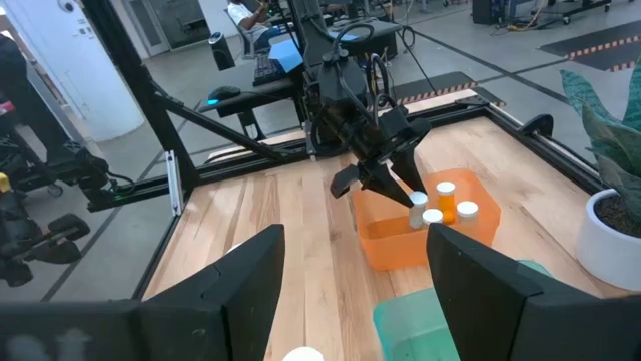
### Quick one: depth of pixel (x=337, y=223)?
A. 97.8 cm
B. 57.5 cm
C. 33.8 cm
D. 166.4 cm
B

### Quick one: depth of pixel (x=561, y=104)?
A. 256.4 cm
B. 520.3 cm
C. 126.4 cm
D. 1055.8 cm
A

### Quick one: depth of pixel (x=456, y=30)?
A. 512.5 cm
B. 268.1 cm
A

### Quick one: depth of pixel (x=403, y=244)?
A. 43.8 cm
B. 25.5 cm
A

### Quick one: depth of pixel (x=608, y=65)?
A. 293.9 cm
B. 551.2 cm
A

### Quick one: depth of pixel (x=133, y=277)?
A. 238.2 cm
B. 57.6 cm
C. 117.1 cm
B

